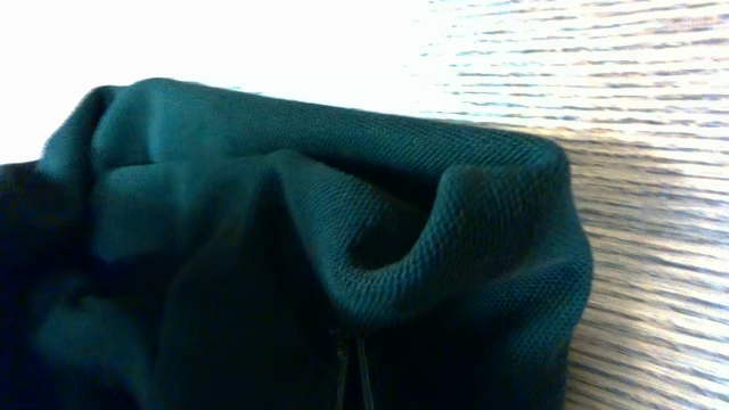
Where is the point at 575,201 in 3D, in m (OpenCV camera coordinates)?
(0.040, -0.001, 0.069)

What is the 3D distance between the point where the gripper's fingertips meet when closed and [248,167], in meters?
0.06

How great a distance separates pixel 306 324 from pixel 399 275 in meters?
0.04

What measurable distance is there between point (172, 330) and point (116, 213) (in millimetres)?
82

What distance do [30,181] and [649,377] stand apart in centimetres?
22.3

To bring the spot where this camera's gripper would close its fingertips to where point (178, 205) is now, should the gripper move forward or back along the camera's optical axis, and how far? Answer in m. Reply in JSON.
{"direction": "forward", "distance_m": 0.035}

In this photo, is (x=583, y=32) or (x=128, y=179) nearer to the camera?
(x=583, y=32)

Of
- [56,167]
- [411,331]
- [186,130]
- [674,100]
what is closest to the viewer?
[674,100]

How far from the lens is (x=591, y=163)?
0.218 ft

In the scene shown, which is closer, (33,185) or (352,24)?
(352,24)

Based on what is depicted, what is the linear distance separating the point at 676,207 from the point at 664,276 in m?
0.01

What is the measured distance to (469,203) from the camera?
2.65 inches

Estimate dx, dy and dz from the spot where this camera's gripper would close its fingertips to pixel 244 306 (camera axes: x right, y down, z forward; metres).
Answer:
(-0.030, -0.008, 0.000)

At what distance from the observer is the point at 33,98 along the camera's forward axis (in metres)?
0.24

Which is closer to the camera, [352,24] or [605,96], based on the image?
[605,96]

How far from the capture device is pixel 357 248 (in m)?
0.08

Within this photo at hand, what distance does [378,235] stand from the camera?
79 millimetres

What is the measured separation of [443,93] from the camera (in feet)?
0.26

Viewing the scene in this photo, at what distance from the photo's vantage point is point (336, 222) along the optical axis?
0.264 feet

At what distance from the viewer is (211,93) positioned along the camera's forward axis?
118 millimetres

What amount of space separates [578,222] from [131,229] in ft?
0.49

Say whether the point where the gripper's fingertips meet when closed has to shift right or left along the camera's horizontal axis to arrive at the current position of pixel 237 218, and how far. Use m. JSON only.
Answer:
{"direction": "left", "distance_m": 0.035}

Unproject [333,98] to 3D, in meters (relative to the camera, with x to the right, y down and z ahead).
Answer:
(-0.007, -0.028, 0.097)

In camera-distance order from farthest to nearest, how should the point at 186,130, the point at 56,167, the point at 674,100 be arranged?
the point at 56,167 > the point at 186,130 > the point at 674,100

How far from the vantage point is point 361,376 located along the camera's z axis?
80 mm

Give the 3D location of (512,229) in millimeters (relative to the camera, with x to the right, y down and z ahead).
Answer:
(28, 5, 68)

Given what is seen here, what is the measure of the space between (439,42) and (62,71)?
0.22m
